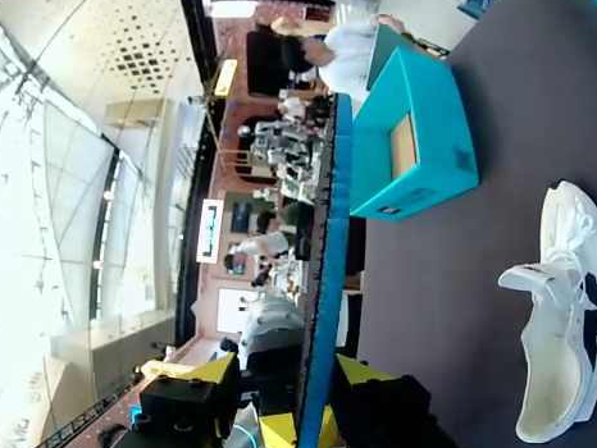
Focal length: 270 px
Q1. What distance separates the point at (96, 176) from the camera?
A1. Roughly 481.8 centimetres

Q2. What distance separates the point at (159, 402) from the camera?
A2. Roughly 5.7 centimetres

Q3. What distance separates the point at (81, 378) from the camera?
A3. Roughly 337.0 centimetres

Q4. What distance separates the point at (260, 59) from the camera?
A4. Roughly 554.3 centimetres

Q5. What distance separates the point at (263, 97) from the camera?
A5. Roughly 675.2 centimetres

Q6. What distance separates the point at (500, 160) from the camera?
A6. Roughly 35.7 centimetres

